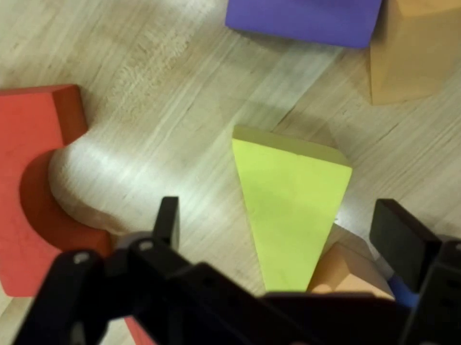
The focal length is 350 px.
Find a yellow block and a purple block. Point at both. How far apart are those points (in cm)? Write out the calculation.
Yellow block: pixel (294, 171), depth ≈ 21.0 cm
Purple block: pixel (332, 22), depth ≈ 18.0 cm
Difference across the image ≈ 7.8 cm
Depth difference = 21.0 - 18.0 = 3.0 cm
Distance = sqrt(difference across the image^2 + depth difference^2) = sqrt(7.8^2 + 3.0^2) = 8.4 cm
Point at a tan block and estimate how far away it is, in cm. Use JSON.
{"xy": [421, 36], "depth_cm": 17.6}
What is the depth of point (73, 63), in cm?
24.1
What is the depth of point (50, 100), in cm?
21.3
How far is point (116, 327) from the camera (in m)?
0.329
